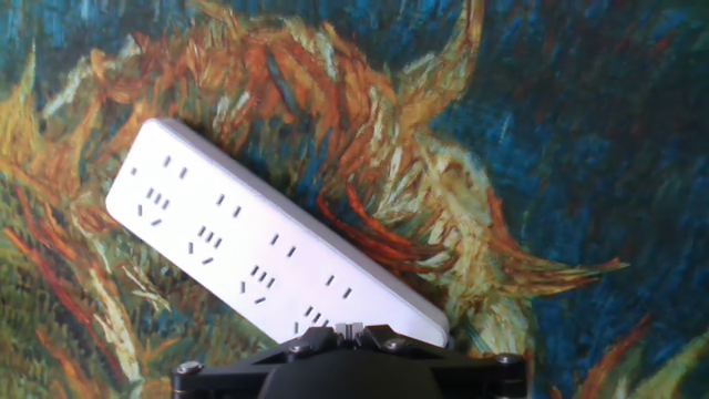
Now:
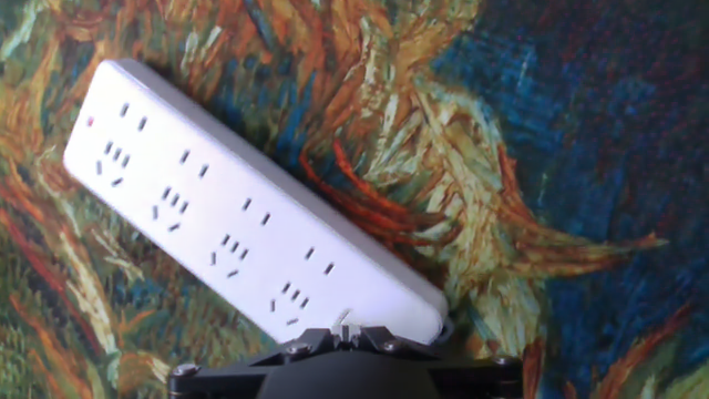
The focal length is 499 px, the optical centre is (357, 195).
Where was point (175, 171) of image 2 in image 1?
[211, 212]
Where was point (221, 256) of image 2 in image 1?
[249, 285]
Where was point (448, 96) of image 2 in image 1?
[443, 150]
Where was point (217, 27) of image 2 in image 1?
[246, 93]
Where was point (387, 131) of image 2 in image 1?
[393, 177]
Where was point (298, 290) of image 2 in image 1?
[319, 314]
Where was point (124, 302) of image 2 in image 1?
[150, 331]
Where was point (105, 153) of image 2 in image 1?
[147, 198]
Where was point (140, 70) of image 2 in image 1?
[180, 128]
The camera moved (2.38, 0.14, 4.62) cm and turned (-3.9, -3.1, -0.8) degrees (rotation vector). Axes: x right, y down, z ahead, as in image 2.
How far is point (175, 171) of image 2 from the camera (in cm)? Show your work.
Same point in image 1: (211, 212)
Lens distortion: small
Without the rotation = (211, 212) rotated by (3.9, 3.1, 0.8) degrees = (240, 176)
Parallax in x = 240 - 175 = 65 px
Pixels from centre = 240 - 357 = -117 px
Depth = (focal length * move right - pixels from centre * move ahead) / parallax = (499 * 2.38 - (-117) * 4.62) / 65 = (1187.62 - (-540.54)) / 65 = 1728.16 / 65 = 26.6 cm
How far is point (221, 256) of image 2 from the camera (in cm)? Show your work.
Same point in image 1: (249, 285)
Lens distortion: small
Without the rotation = (249, 285) rotated by (3.9, 3.1, 0.8) degrees = (277, 248)
Parallax in x = 277 - 221 = 56 px
Pixels from centre = 277 - 357 = -80 px
Depth = (focal length * move right - pixels from centre * move ahead) / parallax = (499 * 2.38 - (-80) * 4.62) / 56 = (1187.62 - (-369.6)) / 56 = 1557.22 / 56 = 27.8 cm
